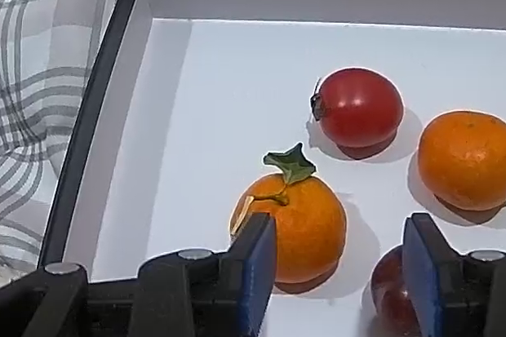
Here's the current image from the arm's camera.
Question: How wide is the tomato at x=361, y=108 where the fingers would close on it?
Answer: 39 mm

Question: Work out how far the leafed orange is from the camera's viewpoint.
Answer: 202 mm

Question: Where in the image can you see a black-rimmed white tray?
Answer: x=139, y=75

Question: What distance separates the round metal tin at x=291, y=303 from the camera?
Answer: not visible

